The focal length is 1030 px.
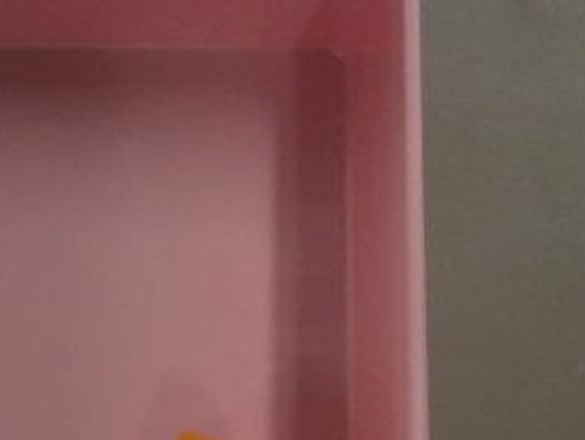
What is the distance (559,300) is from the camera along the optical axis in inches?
14.57

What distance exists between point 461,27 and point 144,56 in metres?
0.120

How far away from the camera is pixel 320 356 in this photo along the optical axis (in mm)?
358

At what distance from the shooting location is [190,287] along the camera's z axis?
1.191 ft

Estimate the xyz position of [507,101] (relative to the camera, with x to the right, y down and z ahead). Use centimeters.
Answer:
(8.1, -4.4, 39.1)

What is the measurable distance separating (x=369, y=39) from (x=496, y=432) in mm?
141

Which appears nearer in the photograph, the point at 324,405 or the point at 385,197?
the point at 385,197

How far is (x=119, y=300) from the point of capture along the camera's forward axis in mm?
361

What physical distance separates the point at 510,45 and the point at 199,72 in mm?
118

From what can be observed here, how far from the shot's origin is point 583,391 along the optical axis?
0.361 m

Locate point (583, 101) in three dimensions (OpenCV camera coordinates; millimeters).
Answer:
(109, -44, 392)

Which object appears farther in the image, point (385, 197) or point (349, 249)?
point (349, 249)

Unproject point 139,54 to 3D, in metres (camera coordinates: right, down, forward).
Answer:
(-0.057, -0.061, 0.388)

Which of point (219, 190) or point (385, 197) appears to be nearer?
point (385, 197)

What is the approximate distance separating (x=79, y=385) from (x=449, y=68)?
0.180 meters

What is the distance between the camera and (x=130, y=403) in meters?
0.351

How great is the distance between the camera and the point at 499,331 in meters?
0.366

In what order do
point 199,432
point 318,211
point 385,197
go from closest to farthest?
1. point 385,197
2. point 199,432
3. point 318,211

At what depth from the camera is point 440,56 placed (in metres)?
0.395

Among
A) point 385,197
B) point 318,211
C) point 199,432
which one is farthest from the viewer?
point 318,211

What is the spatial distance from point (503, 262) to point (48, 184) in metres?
0.166

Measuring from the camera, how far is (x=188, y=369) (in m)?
0.355

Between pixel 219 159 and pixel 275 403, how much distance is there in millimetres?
91
